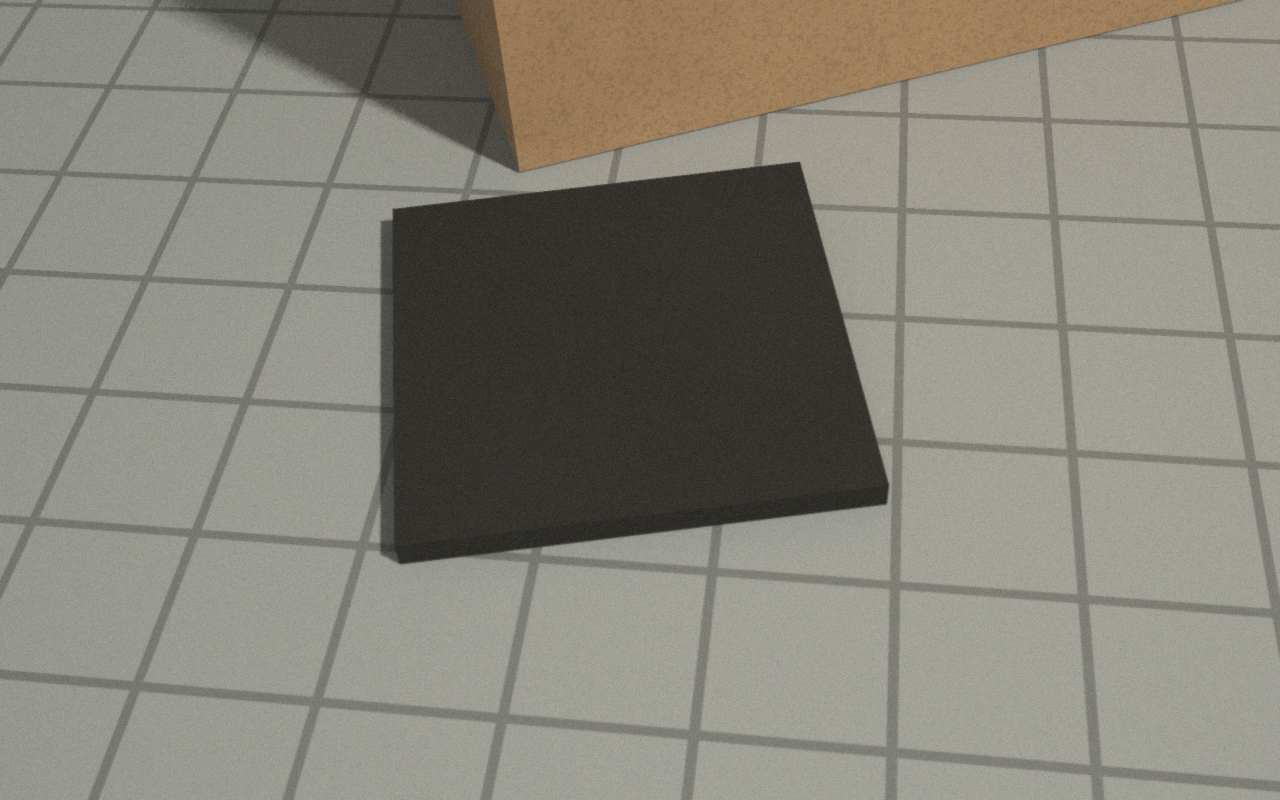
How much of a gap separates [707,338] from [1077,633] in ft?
0.350

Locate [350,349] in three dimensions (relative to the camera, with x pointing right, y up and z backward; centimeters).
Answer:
(-7.1, 1.2, -36.4)

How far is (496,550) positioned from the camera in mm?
322

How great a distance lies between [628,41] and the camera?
0.381 m

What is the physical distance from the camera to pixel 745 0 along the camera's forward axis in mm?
382

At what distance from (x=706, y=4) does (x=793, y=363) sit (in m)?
0.100

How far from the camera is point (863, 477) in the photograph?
32.1cm

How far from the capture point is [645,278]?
364mm

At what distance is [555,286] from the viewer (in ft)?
1.194

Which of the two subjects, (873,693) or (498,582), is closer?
(873,693)

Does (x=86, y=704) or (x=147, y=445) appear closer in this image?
(x=86, y=704)

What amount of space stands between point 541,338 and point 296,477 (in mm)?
65

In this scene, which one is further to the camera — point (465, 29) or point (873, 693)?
point (465, 29)

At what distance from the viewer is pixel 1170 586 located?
30.8 cm

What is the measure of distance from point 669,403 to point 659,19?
0.105 meters

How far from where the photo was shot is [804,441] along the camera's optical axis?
32.9cm

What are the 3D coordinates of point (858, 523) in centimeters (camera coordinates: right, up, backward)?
(4.7, -2.7, -32.2)

